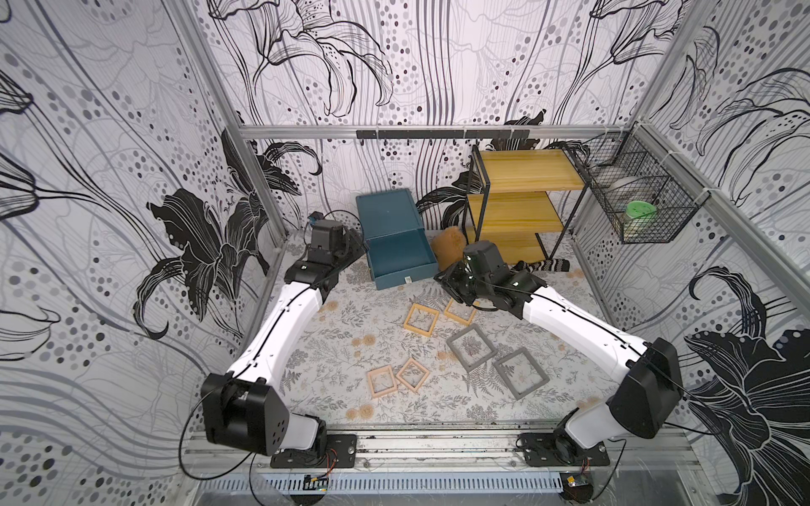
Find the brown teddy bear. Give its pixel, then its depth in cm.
(452, 237), 103.7 cm
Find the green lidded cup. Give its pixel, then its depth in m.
(639, 216), 0.732 m
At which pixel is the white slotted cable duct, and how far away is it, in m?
(263, 482), 0.718 m
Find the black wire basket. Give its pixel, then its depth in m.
(649, 195), 0.906 m
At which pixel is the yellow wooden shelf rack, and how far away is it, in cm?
(557, 171), 99.2 cm
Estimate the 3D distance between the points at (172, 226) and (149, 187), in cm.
9.8
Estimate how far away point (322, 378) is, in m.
0.878
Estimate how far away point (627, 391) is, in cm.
43.4
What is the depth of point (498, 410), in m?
0.813
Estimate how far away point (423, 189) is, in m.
1.139
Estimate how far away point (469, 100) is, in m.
0.889
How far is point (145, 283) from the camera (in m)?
0.644
